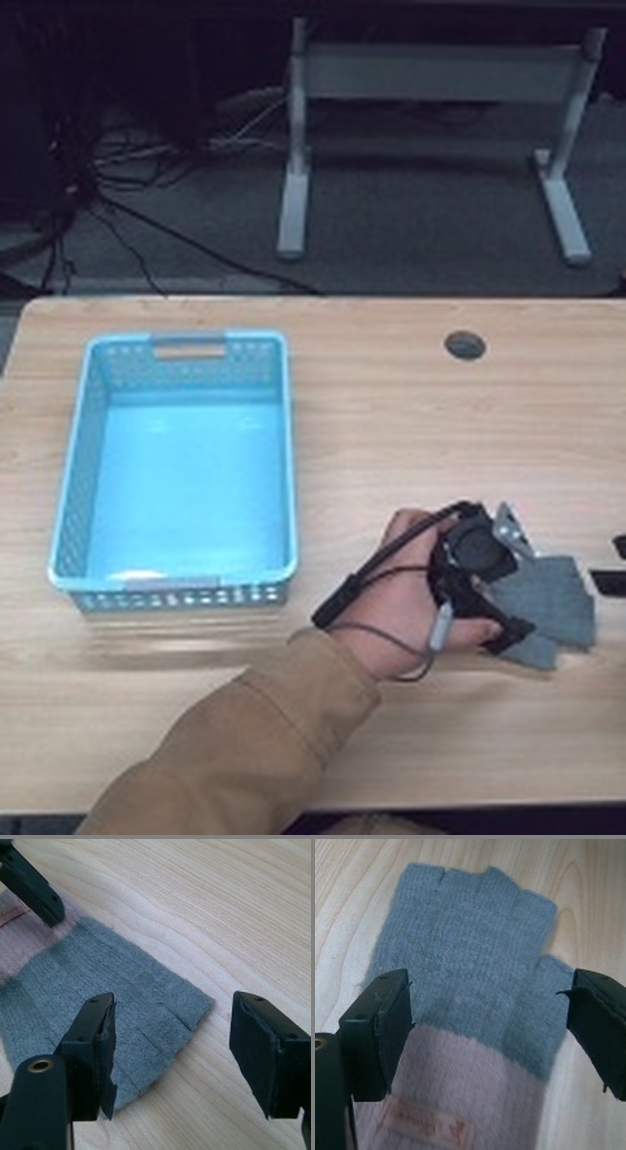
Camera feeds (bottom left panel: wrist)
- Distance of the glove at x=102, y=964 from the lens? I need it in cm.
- About 18 cm
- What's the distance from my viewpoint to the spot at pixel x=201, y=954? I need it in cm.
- About 20 cm
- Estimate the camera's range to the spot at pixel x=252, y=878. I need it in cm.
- About 22 cm
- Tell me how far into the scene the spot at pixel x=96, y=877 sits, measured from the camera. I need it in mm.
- About 237 mm
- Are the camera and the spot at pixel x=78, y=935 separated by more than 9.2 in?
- No
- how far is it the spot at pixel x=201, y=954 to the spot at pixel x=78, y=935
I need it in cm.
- About 8 cm
